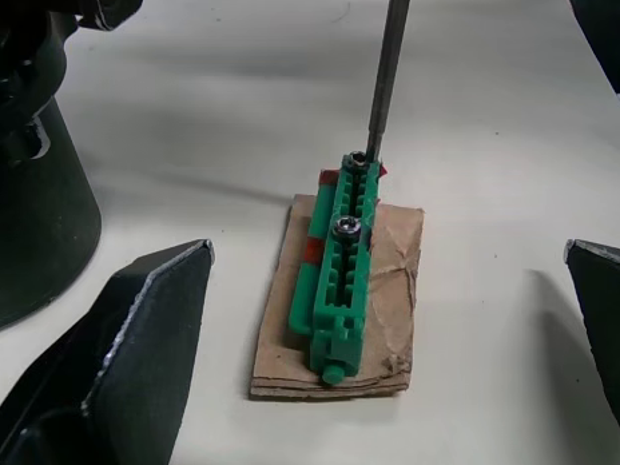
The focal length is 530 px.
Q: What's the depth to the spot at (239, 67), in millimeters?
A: Approximately 169mm
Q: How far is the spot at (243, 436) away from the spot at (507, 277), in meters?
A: Approximately 0.062m
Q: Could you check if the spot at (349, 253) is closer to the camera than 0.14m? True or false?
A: True
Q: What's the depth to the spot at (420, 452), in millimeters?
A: Approximately 86mm
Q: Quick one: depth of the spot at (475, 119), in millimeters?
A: Approximately 150mm
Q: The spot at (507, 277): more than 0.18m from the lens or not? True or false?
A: False
